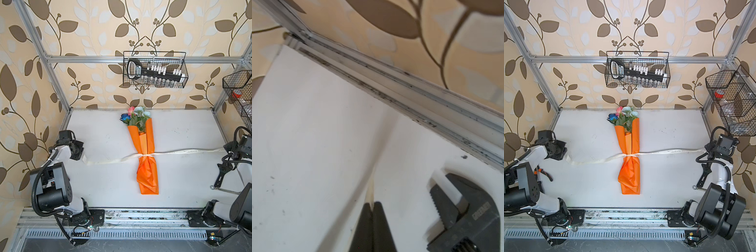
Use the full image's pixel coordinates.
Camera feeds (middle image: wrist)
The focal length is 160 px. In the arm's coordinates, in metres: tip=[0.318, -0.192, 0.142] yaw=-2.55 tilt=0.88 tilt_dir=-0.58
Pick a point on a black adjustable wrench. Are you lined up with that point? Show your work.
Black adjustable wrench: at (463, 224)
Where the gripper would land if lowered straight down: (413, 192)
Error right in the image ≈ 0.050 m
Error up in the image ≈ -0.026 m
Image right, in the arm's axes = (cos(yaw), sin(yaw)) = (cos(-2.55), sin(-2.55)) = (-0.830, -0.558)
Image up, in the arm's axes = (-sin(yaw), cos(yaw)) = (0.558, -0.830)
Move = error right × image right + error up × image up = 0.050 × (-0.830, -0.558) + (-0.026) × (0.558, -0.830) = (-0.056, -0.006) m
New position = tip + move = (0.318, -0.192) + (-0.056, -0.006) = (0.262, -0.198) m
Length of the move = √((-0.056)² + (-0.006)²) = 0.056 m
Lined up (within 0.02 m)? 0.056 ≥ 0.02, so no
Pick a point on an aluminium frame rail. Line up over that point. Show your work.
Aluminium frame rail: at (463, 117)
Where the gripper would land if lowered straight down: (413, 192)
Error right in the image ≈ 0.072 m
Error up in the image ≈ 0.095 m
Image right, in the arm's axes = (cos(yaw), sin(yaw)) = (cos(-2.55), sin(-2.55)) = (-0.830, -0.558)
Image up, in the arm's axes = (-sin(yaw), cos(yaw)) = (0.558, -0.830)
Move = error right × image right + error up × image up = 0.072 × (-0.830, -0.558) + 0.095 × (0.558, -0.830) = (-0.007, -0.119) m
New position = tip + move = (0.318, -0.192) + (-0.007, -0.119) = (0.311, -0.311) m
Length of the move = √((-0.007)² + (-0.119)²) = 0.119 m
Lined up before the move (within 0.02 m)? 0.119 ≥ 0.02, so no
